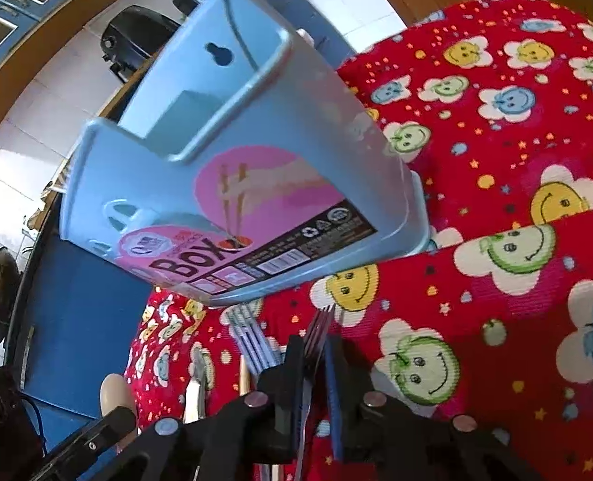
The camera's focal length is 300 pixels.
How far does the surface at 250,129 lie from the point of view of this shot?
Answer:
8.4cm.
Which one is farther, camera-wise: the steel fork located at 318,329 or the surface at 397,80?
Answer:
The surface at 397,80.
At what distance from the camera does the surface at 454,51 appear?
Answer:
17.2cm.
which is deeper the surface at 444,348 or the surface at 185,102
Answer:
The surface at 185,102.
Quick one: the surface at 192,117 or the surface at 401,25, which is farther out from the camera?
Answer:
The surface at 401,25.
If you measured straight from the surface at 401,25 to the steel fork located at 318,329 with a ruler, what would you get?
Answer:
133.8cm.
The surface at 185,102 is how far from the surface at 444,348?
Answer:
15.6cm.
